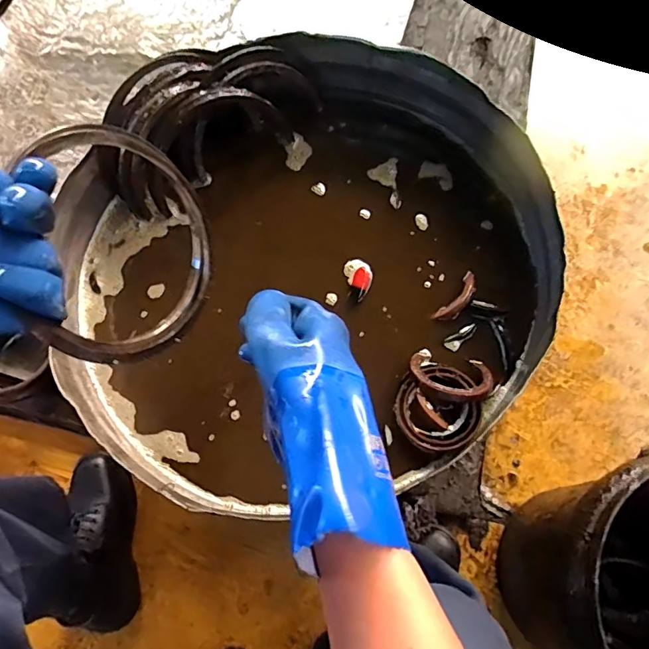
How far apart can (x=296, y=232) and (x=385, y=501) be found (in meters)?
0.390

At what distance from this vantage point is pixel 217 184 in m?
0.681

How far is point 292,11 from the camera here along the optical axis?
3.826ft

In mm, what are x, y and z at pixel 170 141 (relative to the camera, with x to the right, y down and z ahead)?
(-178, -212, 556)

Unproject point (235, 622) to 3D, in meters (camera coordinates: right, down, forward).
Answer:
(-0.129, 0.433, 0.698)

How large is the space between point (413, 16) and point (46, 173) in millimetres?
1121

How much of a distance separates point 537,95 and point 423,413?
904 millimetres

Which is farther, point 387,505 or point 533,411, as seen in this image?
point 533,411

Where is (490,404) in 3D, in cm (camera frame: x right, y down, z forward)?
(17.4, 8.4, 50.3)

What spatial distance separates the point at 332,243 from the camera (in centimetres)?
59.5

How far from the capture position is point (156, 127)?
0.550 m

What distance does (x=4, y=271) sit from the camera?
29.2cm

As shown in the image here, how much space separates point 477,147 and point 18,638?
711 millimetres

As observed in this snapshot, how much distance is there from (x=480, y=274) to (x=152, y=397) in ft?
1.311

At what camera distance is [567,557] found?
1.525ft

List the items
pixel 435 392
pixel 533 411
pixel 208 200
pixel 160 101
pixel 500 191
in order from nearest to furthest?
pixel 435 392 → pixel 160 101 → pixel 500 191 → pixel 208 200 → pixel 533 411

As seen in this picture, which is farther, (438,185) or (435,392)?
(438,185)

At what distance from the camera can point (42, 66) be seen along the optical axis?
3.563 feet

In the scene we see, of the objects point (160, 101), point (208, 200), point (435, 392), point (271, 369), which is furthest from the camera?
point (208, 200)

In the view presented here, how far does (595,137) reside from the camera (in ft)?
3.351

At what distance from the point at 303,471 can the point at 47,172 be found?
0.800 feet

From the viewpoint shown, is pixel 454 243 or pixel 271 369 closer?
pixel 271 369

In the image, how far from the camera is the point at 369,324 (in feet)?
1.803
